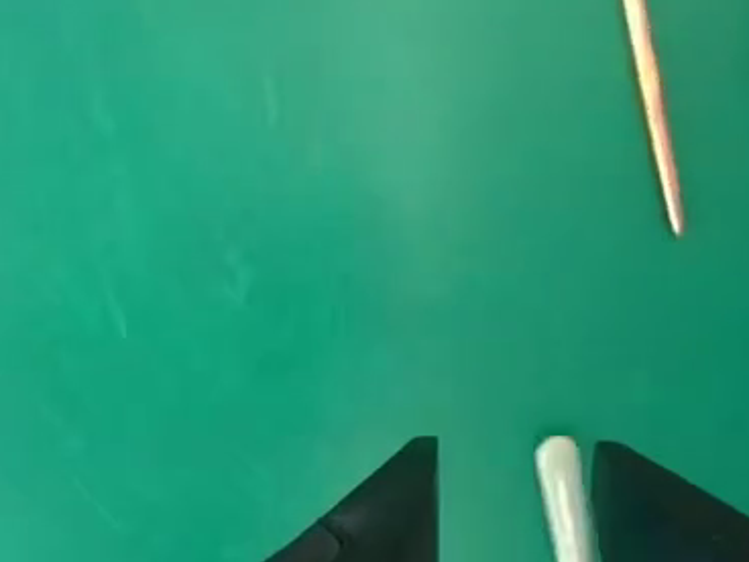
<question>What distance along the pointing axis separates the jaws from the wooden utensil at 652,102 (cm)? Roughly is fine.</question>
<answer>21 cm.</answer>
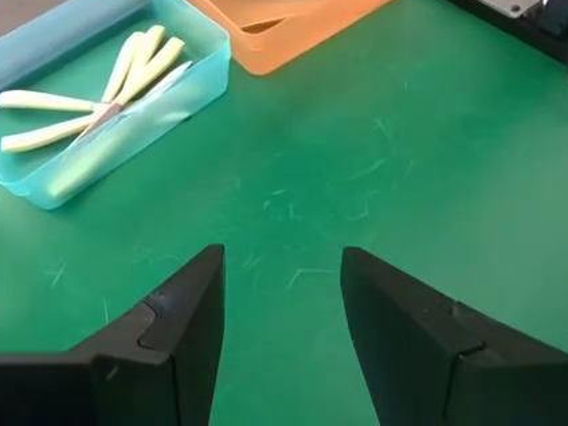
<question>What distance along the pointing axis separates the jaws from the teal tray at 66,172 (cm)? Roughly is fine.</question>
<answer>28 cm.</answer>
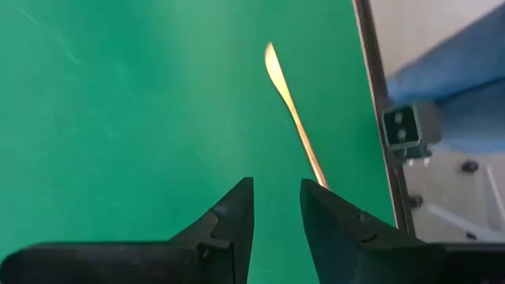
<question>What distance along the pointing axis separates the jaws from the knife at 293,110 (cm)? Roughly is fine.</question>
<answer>18 cm.</answer>
